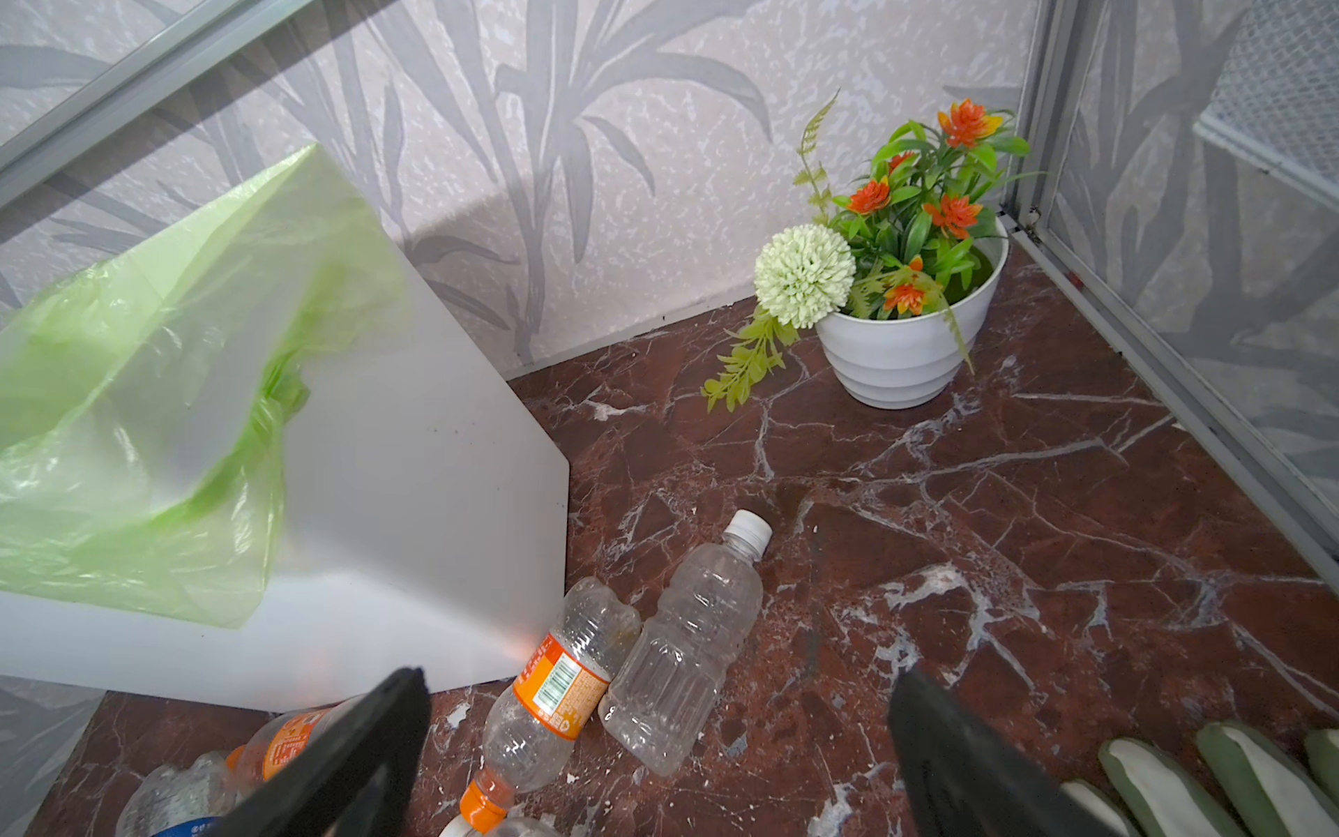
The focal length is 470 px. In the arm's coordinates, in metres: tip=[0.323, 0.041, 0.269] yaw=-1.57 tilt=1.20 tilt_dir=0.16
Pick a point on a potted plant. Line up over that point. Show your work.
Potted plant: at (886, 274)
Spot straight below the gripper: (812, 796)
Offset right in the picture ~ 0.115 m
Offset up in the picture ~ 0.233 m
Picture right, in the arm's axes = (cos(yaw), sin(yaw)) = (cos(-1.57), sin(-1.57)) = (0.001, -1.000)
Picture up, in the arm's axes = (-sin(yaw), cos(yaw)) = (1.000, 0.001)
Move = offset right * picture right + offset up * picture up = 0.115 * (0.001, -1.000) + 0.233 * (1.000, 0.001) = (0.233, -0.115) m
Goal = tip + move = (0.323, 0.041) + (0.233, -0.115) = (0.556, -0.074) m
Length of the move = sqrt(0.233**2 + (-0.115)**2) = 0.260 m
Lined up before moving (within 0.02 m)? 0.260 >= 0.02, so no
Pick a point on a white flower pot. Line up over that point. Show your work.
White flower pot: at (895, 361)
Spot straight below the gripper: (812, 796)
Offset right in the picture ~ 0.117 m
Offset up in the picture ~ 0.223 m
Picture right, in the arm's axes = (cos(yaw), sin(yaw)) = (cos(-1.57), sin(-1.57)) = (0.001, -1.000)
Picture up, in the arm's axes = (-sin(yaw), cos(yaw)) = (1.000, 0.001)
Move = offset right * picture right + offset up * picture up = 0.117 * (0.001, -1.000) + 0.223 * (1.000, 0.001) = (0.223, -0.117) m
Goal = tip + move = (0.323, 0.041) + (0.223, -0.117) = (0.546, -0.076) m
Length of the move = sqrt(0.223**2 + (-0.117)**2) = 0.252 m
Lined up before moving (within 0.02 m)? 0.252 >= 0.02, so no
